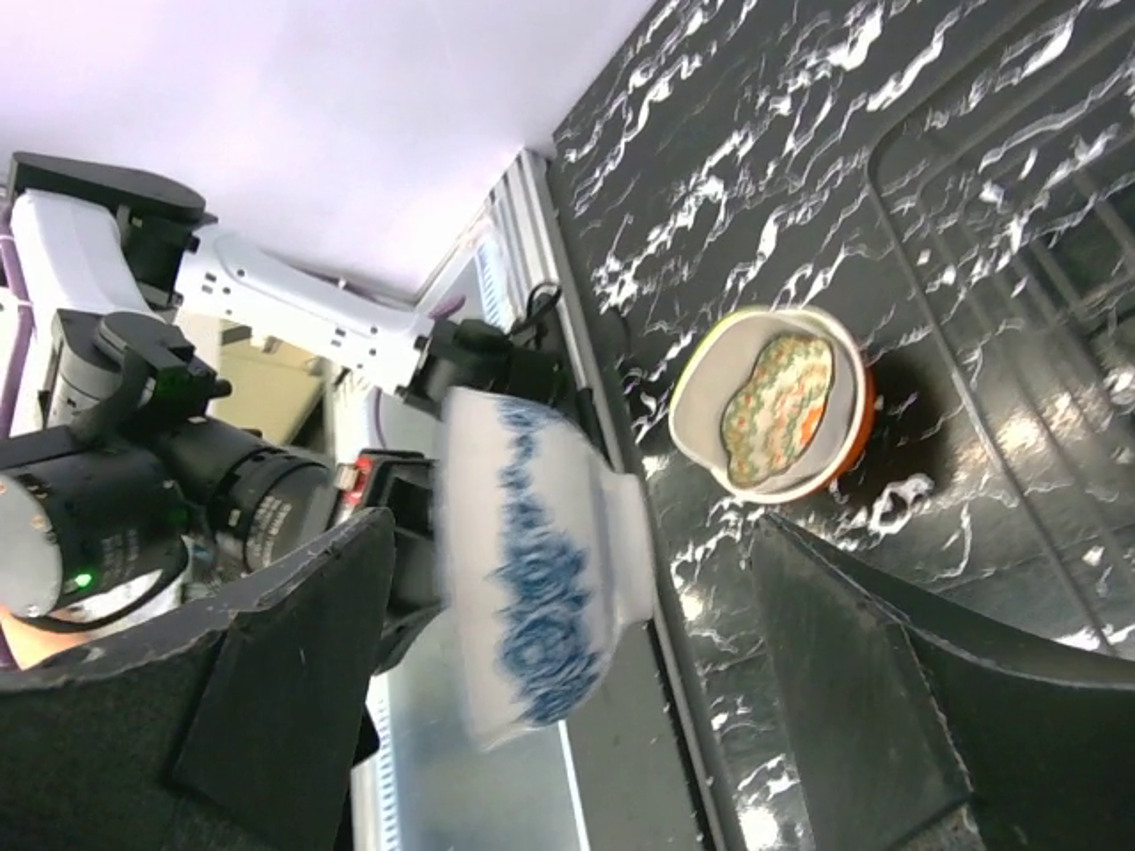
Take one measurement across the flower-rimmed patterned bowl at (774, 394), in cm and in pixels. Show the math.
True size ≈ 11.5 cm
Edge pixels: (716, 477), (841, 325)
Apparent size = √((841 − 716)² + (477 − 325)²) = 197 px
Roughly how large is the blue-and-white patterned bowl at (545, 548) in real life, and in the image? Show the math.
True size ≈ 9.1 cm
Edge pixels: (521, 401), (572, 709)
Apparent size = √((572 − 521)² + (709 − 401)²) = 312 px
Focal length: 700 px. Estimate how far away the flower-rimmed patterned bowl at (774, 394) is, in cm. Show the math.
Depth = focal length × true size / apparent size = 700 × 11.5 / 197 = 40.9 cm
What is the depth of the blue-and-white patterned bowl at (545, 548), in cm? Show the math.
Depth = focal length × true size / apparent size = 700 × 9.1 / 312 = 20.4 cm
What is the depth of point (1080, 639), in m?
0.324
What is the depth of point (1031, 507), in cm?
34.9
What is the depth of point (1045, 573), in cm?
34.0
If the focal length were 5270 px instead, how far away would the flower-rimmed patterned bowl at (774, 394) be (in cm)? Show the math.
Depth = focal length × true size / apparent size = 5270 × 11.5 / 197 = 307.6 cm
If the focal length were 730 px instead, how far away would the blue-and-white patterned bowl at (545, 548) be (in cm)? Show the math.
Depth = focal length × true size / apparent size = 730 × 9.1 / 312 = 21.3 cm
